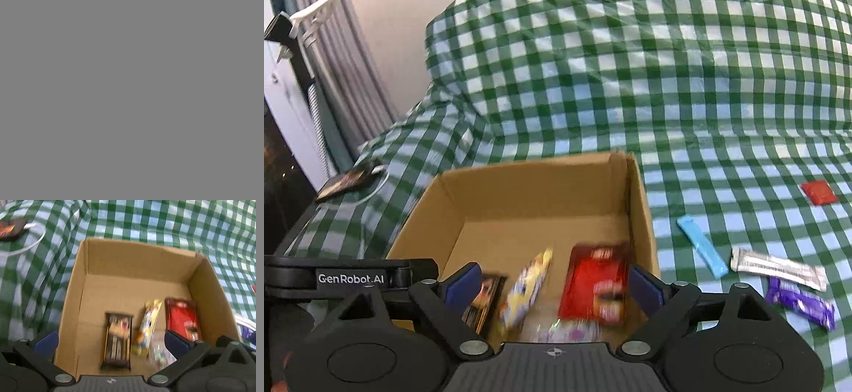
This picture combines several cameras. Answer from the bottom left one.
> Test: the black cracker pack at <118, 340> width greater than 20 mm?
yes
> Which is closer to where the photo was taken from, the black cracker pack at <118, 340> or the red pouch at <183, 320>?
Looks like the black cracker pack.
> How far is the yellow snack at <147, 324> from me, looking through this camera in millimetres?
296 mm from the camera.
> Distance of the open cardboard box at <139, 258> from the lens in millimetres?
Roughly 352 mm from the viewpoint.
